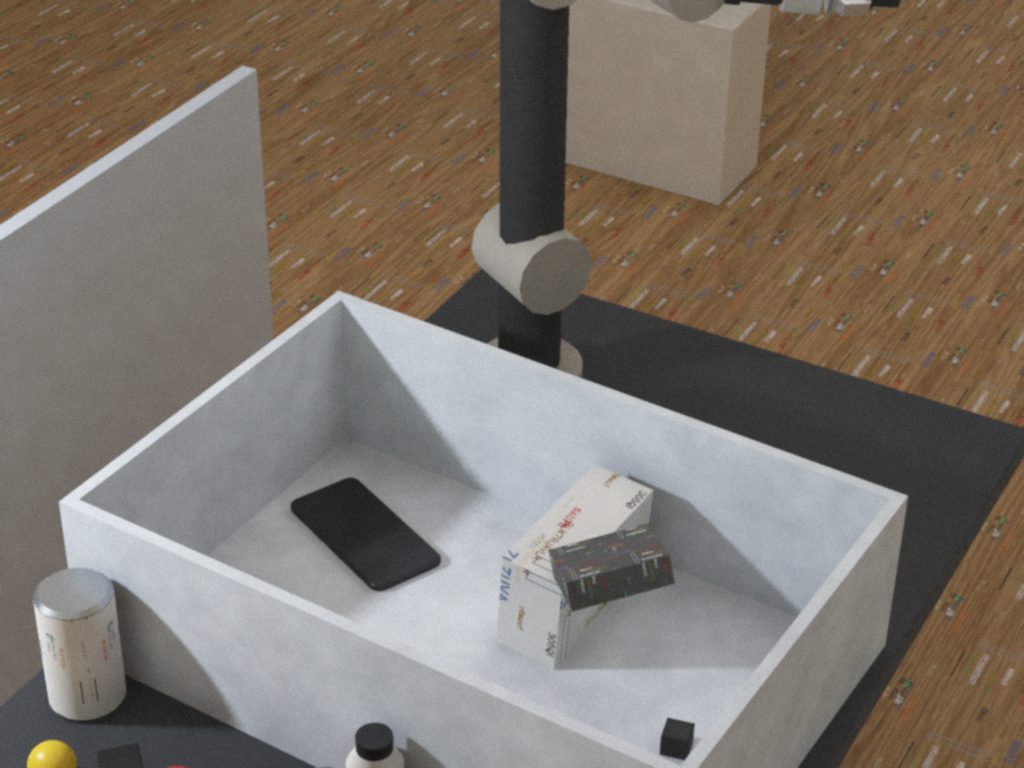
Q: Say the depth of the phone near (365, 534).
A: approximately 198 cm
Q: Which one is closer up, the spot at pixel (653, 140) or the cube near (677, 738)?
A: the cube near (677, 738)
Q: Tell me how far it is between the cube near (677, 738) and the phone near (365, 534).
A: approximately 40 cm
Q: Looking at this photo, what's the depth of the box near (611, 567)?
A: approximately 172 cm
Q: Depth reading at the spot at pixel (978, 185)?
A: approximately 390 cm
